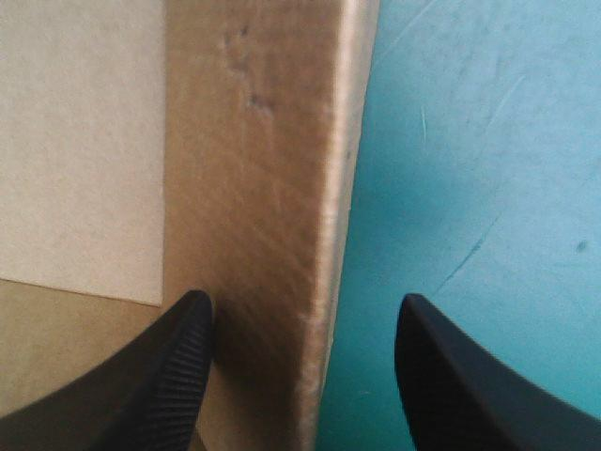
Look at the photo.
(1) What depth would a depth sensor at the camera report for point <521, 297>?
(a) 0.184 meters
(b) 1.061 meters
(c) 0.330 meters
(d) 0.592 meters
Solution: a
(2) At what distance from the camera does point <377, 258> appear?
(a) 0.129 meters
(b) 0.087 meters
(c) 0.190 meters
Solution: c
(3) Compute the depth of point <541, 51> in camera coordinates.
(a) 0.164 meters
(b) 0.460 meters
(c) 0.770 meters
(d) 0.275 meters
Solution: a
